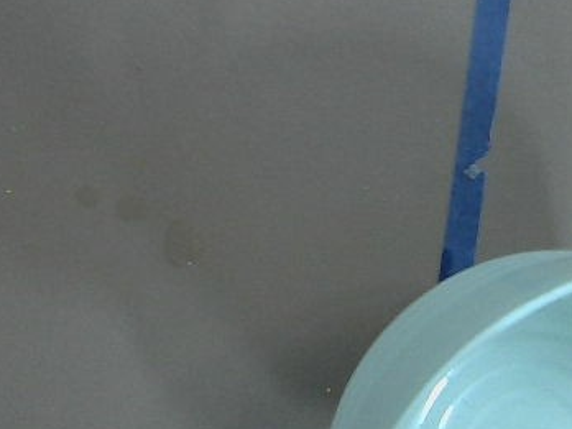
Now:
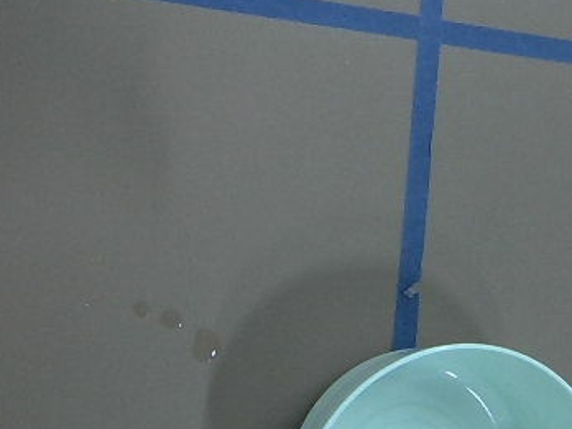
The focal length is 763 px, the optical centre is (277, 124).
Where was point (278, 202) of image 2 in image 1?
[286, 44]
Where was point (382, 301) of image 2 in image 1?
[432, 183]
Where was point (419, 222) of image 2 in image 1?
[490, 73]
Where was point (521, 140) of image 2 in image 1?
out of view
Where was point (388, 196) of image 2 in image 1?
[447, 35]
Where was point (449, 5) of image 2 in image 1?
out of view
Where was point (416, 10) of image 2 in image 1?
out of view
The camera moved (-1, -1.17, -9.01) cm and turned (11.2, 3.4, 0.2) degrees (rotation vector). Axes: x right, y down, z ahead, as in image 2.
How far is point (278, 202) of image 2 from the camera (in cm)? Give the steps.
Same point in image 1: (286, 44)
Lens distortion: small
Corrected for the turn = (286, 44) rotated by (-11.2, -3.4, -0.2) degrees = (241, 194)
Shift in x = 241 − 278 = -37 px
Pixels from centre = 241 − 277 = -36 px
Depth = (focal length × move right − pixels from centre × move ahead) / shift = (763 × (-1) − (-36) × (-9.01)) / (-37) = (-763 − 324.36) / (-37) = -1087.36 / (-37) = 29.4 cm
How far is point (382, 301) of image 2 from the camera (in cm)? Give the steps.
Same point in image 1: (432, 183)
Lens distortion: small
Corrected for the turn = (432, 183) rotated by (-11.2, -3.4, -0.2) degrees = (390, 335)
Shift in y = 335 − 301 = 34 px
Pixels from centre = 335 − 124 = 211 px
Depth = (focal length × move down − pixels from centre × move ahead) / shift = (763 × (-1.17) − 211 × (-9.01)) / 34 = (-892.71 − (-1901.11)) / 34 = 1008.4 / 34 = 29.7 cm
